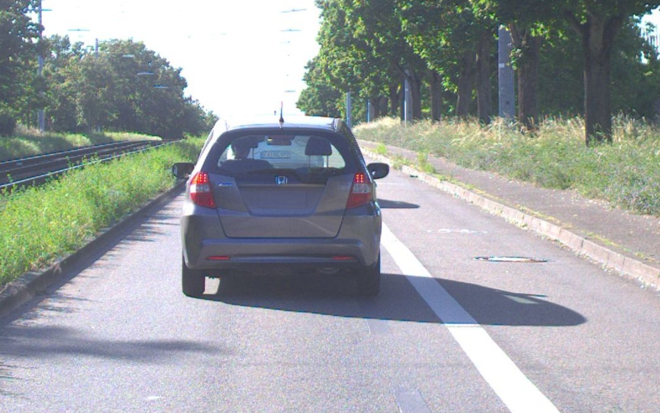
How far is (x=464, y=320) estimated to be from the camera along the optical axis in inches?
621

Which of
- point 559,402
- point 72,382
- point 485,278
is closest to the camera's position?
point 559,402

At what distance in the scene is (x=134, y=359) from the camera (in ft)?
42.9

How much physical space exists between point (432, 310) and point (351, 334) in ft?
6.81

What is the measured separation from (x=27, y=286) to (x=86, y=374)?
4.43 meters

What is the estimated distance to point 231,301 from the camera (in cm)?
1726

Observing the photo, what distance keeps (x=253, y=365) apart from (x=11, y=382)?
1.57m

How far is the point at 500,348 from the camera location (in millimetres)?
13848

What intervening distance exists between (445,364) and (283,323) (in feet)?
8.70

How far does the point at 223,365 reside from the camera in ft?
41.8

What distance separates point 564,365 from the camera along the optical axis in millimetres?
13049

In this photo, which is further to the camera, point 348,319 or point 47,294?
point 47,294

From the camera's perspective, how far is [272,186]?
16.7m

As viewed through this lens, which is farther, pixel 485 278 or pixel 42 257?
pixel 485 278

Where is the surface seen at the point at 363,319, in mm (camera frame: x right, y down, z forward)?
(242, 831, 15803)

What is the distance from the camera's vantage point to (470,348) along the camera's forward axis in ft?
45.5

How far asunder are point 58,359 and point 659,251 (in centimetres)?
1012

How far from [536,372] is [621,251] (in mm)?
10576

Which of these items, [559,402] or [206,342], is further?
[206,342]

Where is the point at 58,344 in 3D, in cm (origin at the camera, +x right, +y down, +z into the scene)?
(-176, 89, 1385)

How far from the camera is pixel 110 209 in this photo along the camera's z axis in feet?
84.2

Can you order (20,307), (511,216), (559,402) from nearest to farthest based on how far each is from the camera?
(559,402), (20,307), (511,216)

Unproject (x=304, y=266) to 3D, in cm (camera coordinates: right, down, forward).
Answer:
(-20, 46, 1677)
